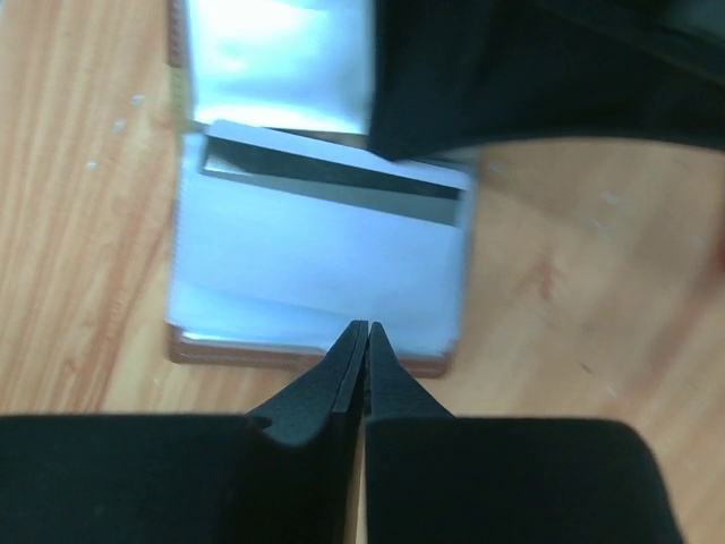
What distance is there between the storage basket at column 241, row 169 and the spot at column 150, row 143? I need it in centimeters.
Not in view
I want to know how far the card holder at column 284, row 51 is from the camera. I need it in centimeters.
Roughly 15.4 cm
